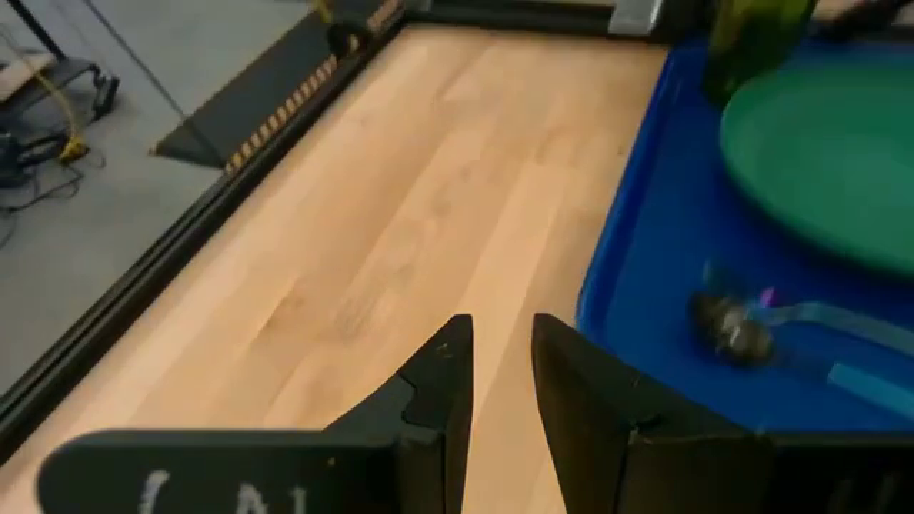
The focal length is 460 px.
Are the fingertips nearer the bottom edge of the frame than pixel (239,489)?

no

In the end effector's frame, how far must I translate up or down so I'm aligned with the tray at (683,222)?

1.7 inches down

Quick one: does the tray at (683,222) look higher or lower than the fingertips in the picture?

higher

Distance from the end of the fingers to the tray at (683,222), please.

about 12.9 inches

